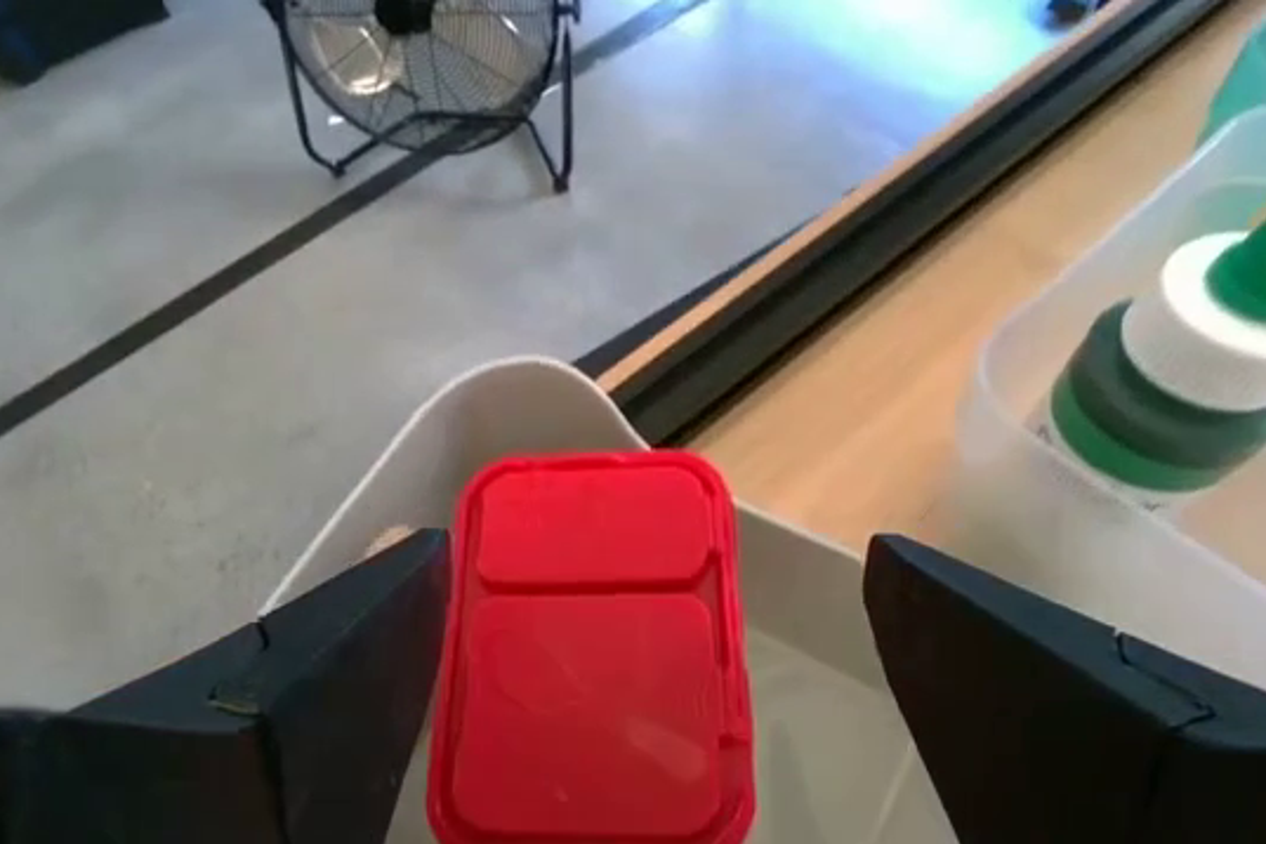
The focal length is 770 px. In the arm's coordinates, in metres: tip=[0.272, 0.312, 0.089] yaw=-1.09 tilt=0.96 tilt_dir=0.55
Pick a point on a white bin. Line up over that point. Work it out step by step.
White bin: pixel (508, 392)
Going straight down, the gripper lands at: (656, 589)
Error right in the picture ≈ -0.027 m
Error up in the picture ≈ 0.044 m
Picture right, in the arm's axes = (cos(yaw), sin(yaw)) = (cos(-1.09), sin(-1.09)) = (0.462, -0.887)
Picture up, in the arm's axes = (-sin(yaw), cos(yaw)) = (0.887, 0.462)
Move = error right × picture right + error up × picture up = -0.027 × (0.462, -0.887) + 0.044 × (0.887, 0.462) = (0.027, 0.044) m
Target = tip + move = (0.272, 0.312) + (0.027, 0.044) = (0.299, 0.356) m
Distance to move = √(0.027² + 0.044²) = 0.052 m
Lined up before the move (within 0.02 m)? 0.052 ≥ 0.02, so no
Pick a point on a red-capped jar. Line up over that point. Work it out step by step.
Red-capped jar: pixel (590, 649)
Going straight down, the gripper lands at: (656, 589)
Error right in the picture ≈ -0.010 m
Error up in the picture ≈ -0.009 m
Picture right, in the arm's axes = (cos(yaw), sin(yaw)) = (cos(-1.09), sin(-1.09)) = (0.462, -0.887)
Picture up, in the arm's axes = (-sin(yaw), cos(yaw)) = (0.887, 0.462)
Move = error right × picture right + error up × picture up = -0.010 × (0.462, -0.887) + (-0.009) × (0.887, 0.462) = (-0.013, 0.005) m
Target = tip + move = (0.272, 0.312) + (-0.013, 0.005) = (0.259, 0.317) m
Distance to move = √((-0.013)² + 0.005²) = 0.014 m
Lined up before the move (within 0.02 m)? 0.014 < 0.02, so yes
